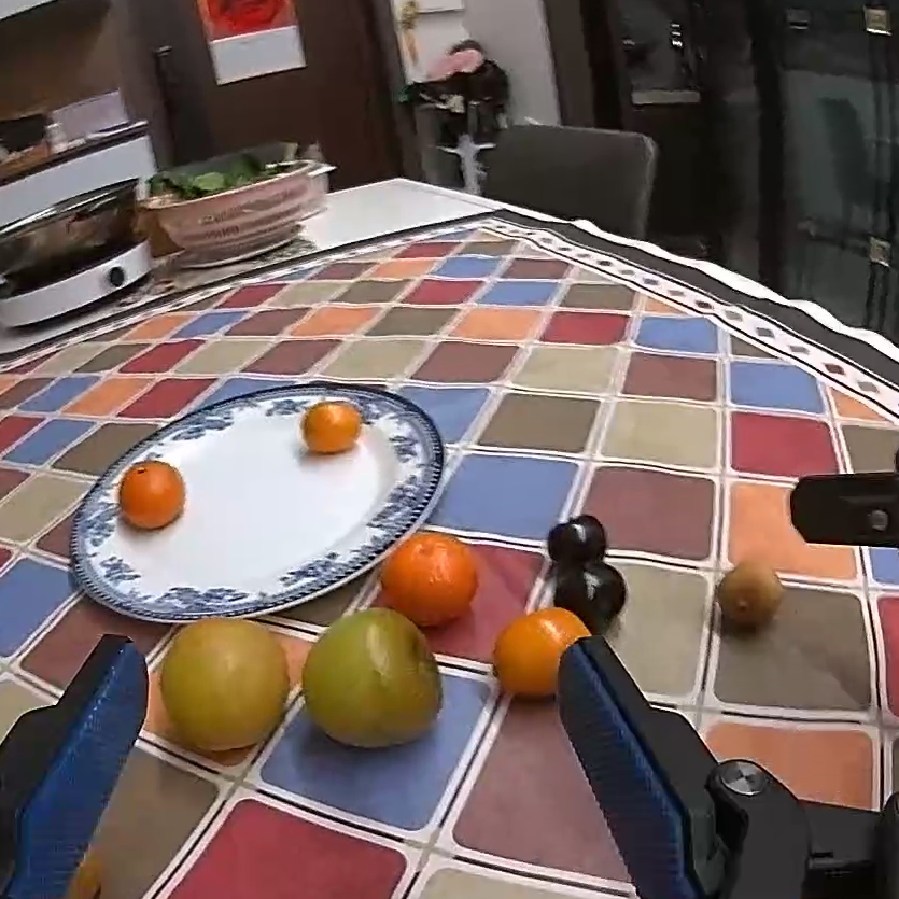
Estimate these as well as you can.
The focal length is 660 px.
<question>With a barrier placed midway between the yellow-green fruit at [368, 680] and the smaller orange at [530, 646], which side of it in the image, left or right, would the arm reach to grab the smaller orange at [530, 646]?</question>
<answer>right</answer>
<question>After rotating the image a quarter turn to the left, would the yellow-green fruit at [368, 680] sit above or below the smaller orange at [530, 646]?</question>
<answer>below</answer>
